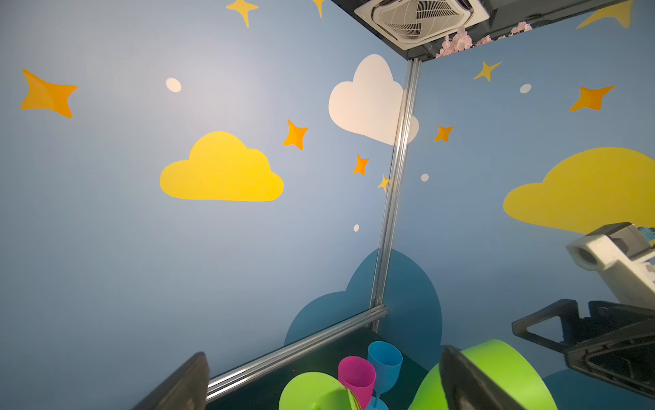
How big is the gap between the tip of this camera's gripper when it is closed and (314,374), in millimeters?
204

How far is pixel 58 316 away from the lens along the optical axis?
1.191 ft

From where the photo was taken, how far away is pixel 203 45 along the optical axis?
40.2cm

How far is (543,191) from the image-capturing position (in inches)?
21.95

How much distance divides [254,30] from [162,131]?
0.25 m

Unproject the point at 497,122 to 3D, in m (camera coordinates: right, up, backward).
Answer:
(0.467, 0.263, -0.613)

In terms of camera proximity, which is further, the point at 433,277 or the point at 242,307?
the point at 433,277

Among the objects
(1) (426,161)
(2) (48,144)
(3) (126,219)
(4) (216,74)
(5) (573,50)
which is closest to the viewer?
(2) (48,144)

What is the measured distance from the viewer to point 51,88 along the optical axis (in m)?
0.31

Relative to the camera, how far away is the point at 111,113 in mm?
350

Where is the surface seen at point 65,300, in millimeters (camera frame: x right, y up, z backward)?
(-408, -105, -364)

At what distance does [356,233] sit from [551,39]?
641mm

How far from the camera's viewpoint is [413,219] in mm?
813

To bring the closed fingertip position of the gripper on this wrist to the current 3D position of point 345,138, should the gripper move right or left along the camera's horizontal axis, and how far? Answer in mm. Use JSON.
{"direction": "right", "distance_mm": 66}

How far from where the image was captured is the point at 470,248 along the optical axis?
685mm

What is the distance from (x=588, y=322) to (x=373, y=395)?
0.53 meters

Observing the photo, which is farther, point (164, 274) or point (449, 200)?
point (449, 200)

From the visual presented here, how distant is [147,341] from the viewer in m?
0.45

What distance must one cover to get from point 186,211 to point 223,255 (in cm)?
11.8

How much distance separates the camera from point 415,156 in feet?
2.58

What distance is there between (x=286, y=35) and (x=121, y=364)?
0.69 m

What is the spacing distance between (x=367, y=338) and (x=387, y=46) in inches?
35.84

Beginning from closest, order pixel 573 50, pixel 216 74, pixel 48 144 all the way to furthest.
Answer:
pixel 48 144 < pixel 216 74 < pixel 573 50

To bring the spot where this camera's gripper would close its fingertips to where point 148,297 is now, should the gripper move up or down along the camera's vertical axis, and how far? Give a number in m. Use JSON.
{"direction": "down", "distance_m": 0.070}

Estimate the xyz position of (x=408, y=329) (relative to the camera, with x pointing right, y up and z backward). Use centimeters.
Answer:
(32.3, -35.5, -86.4)

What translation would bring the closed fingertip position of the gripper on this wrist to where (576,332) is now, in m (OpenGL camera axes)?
(0.306, -0.064, -0.182)

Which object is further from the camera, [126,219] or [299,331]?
[299,331]
